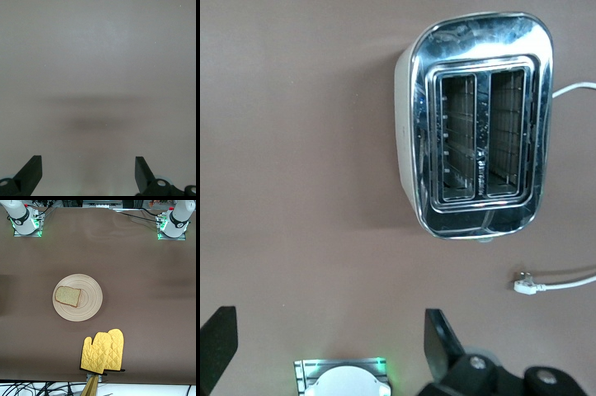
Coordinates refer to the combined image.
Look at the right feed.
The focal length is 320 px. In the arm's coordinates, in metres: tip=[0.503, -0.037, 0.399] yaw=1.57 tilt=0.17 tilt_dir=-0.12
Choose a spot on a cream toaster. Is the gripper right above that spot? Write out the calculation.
Cream toaster: at (476, 123)
Where the gripper would land: (350, 168)
Error right in the picture ≈ 0.144 m
Error up in the picture ≈ 0.083 m
Picture right, in the arm's axes = (cos(yaw), sin(yaw)) = (cos(1.57), sin(1.57)) = (0.001, 1.000)
Picture up, in the arm's axes = (-sin(yaw), cos(yaw)) = (-1.000, 0.001)
Move = error right × picture right + error up × picture up = 0.144 × (0.001, 1.000) + 0.083 × (-1.000, 0.001) = (-0.083, 0.144) m
Target = tip + move = (0.503, -0.037) + (-0.083, 0.144) = (0.420, 0.107) m
Distance to move = √((-0.083)² + 0.144²) = 0.166 m
Lined up (within 0.02 m)? 0.166 ≥ 0.02, so no
